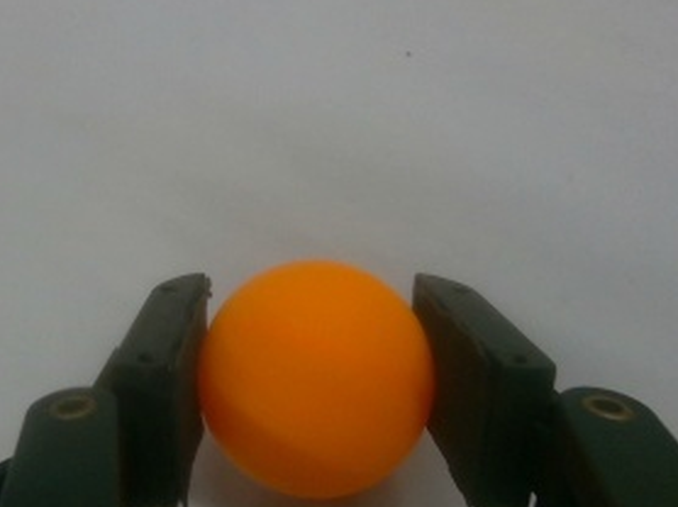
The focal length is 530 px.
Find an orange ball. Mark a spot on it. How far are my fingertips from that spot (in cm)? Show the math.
Where the fingertips would meet: pixel (304, 311), depth ≈ 11.2 cm
Orange ball: pixel (315, 361), depth ≈ 7.5 cm
Ahead = object depth - fingertip depth = 7.5 - 11.2 = -3.7 cm
Right of the fingertips ≈ -0.1 cm
Down from the fingertips ≈ 0.5 cm
Straight-line distance = √(ahead² + right² + down²) = √((-3.7)² + (-0.1)² + 0.5²) = 3.7 cm
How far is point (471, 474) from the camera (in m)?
0.073
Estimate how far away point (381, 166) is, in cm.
15.4
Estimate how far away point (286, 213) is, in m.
0.146
